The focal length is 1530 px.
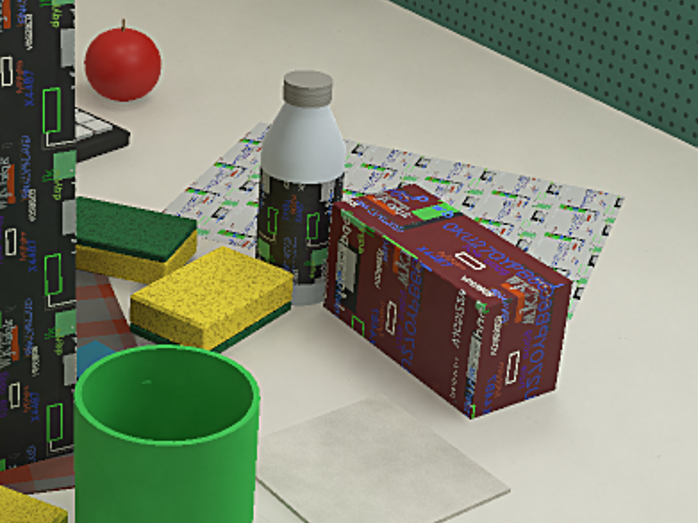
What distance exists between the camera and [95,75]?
4.009ft

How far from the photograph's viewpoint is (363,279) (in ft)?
3.04

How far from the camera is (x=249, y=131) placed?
47.81 inches

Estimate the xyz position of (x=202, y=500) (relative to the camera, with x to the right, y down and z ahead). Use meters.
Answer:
(-0.062, 0.102, 0.650)

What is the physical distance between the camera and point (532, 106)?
1309 millimetres

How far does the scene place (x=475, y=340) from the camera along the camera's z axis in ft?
2.78

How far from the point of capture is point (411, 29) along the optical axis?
4.807 feet

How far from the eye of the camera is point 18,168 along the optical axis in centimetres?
71.6

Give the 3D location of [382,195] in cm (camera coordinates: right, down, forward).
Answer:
(2.1, -4.1, 95.1)

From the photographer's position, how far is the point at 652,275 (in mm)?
1045

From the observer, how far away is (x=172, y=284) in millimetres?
924

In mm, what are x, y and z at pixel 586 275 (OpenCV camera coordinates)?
(160, 10, 1037)
